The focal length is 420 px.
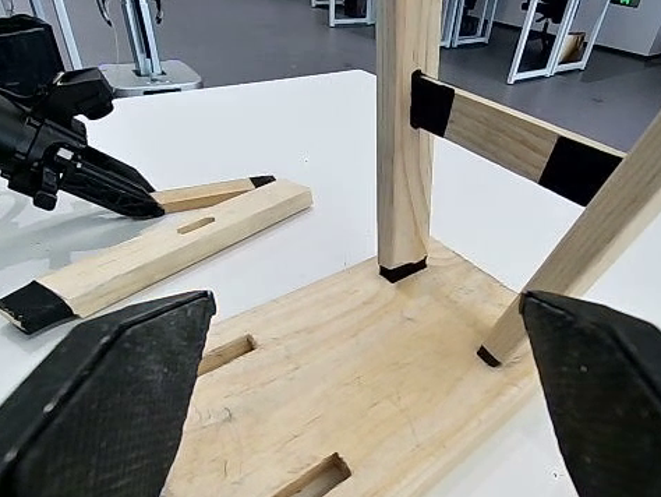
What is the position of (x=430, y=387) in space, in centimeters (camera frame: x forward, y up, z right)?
(21.2, -7.2, 5.2)

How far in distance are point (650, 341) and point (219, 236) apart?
31.9cm

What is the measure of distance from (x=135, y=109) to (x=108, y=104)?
0.959 ft

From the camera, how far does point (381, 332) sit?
0.797ft

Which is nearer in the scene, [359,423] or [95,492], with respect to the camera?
[95,492]

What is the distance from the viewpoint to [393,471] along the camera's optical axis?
17.7 centimetres

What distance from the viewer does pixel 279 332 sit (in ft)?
0.80

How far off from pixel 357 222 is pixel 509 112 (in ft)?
0.68

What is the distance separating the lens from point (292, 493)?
17.5cm

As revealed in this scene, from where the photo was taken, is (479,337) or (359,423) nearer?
(359,423)

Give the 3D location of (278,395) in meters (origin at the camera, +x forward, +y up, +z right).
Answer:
(0.209, -0.073, -0.026)

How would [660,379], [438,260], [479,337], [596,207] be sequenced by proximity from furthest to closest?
1. [438,260]
2. [479,337]
3. [596,207]
4. [660,379]

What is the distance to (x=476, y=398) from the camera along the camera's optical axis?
206 millimetres

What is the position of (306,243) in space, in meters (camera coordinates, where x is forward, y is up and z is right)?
(0.365, 0.004, -0.020)

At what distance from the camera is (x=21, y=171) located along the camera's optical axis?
32.5 cm

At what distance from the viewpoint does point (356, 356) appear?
229 millimetres

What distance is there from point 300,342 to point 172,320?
6.19 inches

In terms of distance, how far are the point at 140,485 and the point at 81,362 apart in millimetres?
24

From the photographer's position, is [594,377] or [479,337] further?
[479,337]

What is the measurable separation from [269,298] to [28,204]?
0.837ft

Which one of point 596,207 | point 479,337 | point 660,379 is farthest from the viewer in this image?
point 479,337

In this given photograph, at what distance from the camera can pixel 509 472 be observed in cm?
19.9

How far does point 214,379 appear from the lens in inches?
8.56
